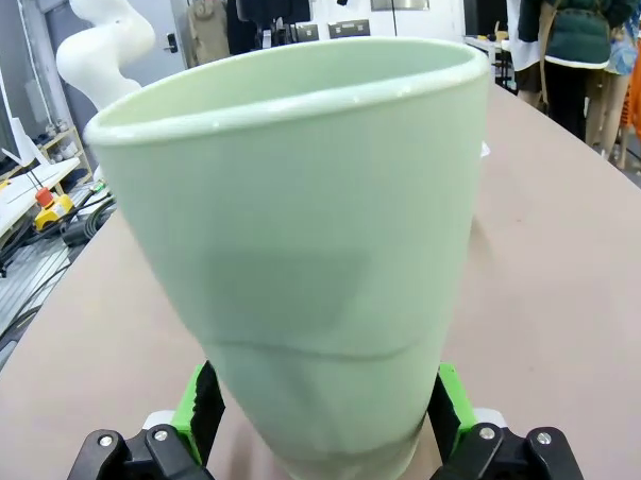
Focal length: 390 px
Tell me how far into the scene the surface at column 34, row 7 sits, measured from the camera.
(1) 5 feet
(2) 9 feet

2

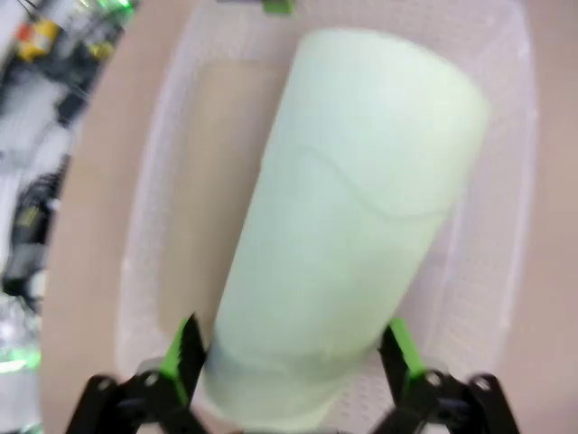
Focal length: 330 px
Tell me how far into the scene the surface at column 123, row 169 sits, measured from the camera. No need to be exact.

1 foot

